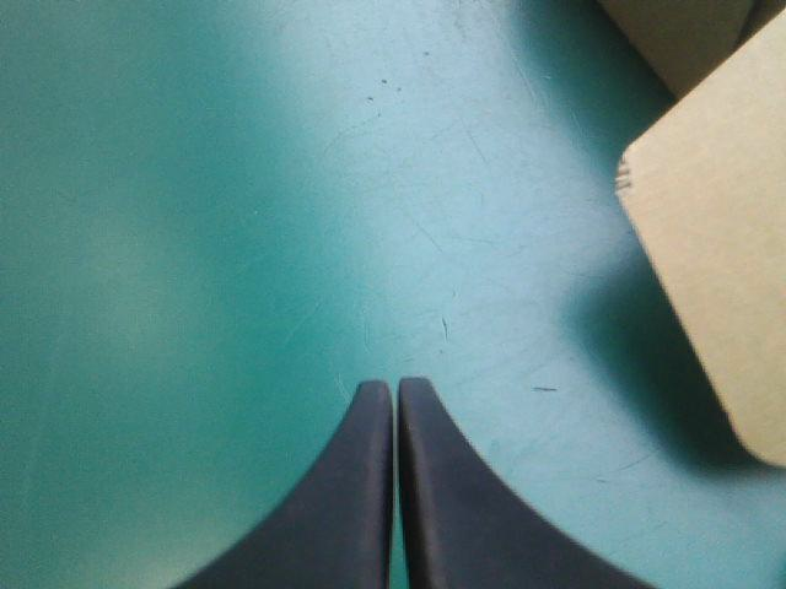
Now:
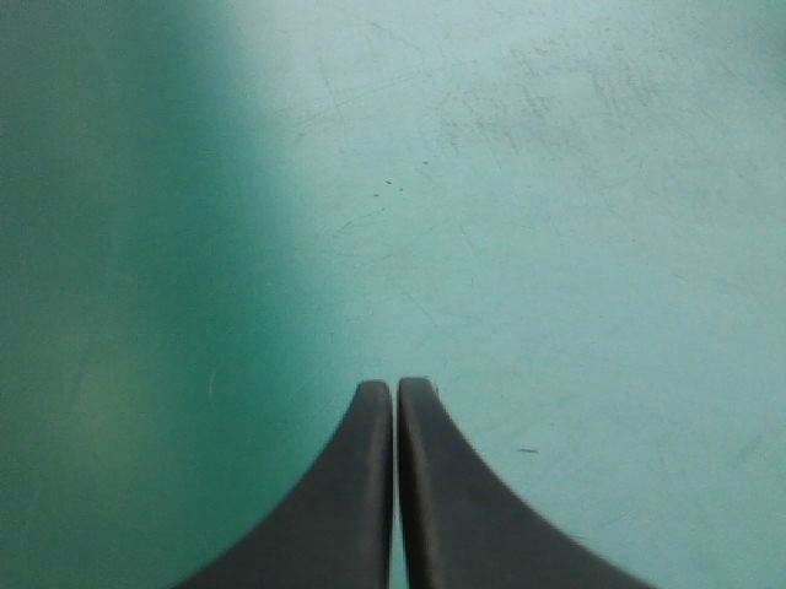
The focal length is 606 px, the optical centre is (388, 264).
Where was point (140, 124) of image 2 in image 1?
[98, 22]
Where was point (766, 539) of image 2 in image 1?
out of view
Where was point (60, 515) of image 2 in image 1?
[61, 472]
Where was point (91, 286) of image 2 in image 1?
[65, 222]
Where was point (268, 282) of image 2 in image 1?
[255, 209]
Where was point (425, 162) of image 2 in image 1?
[426, 52]
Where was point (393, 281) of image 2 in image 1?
[394, 202]
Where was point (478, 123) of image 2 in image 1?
out of view
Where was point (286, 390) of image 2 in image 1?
[283, 332]
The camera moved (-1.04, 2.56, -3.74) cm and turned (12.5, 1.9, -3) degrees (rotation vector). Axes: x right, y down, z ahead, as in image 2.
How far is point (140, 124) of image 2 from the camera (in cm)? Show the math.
In image 1: (98, 22)
Lens distortion: small
Without the rotation = (98, 22) rotated by (-12.5, -1.9, 3) degrees = (101, 148)
Disparity in x = 101 − 140 = -39 px
Pixels from centre = 101 − 388 = -287 px
Depth = (focal length × move right − pixels from centre × move ahead) / disparity = (606 × (-1.04) − (-287) × (-3.74)) / (-39) = (-630.24 − 1073.38) / (-39) = -1703.62 / (-39) = 43.7 cm
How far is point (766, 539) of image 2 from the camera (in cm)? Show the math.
In image 1: out of view, so can't triangulate
Estimated depth ≈ 25.7 cm
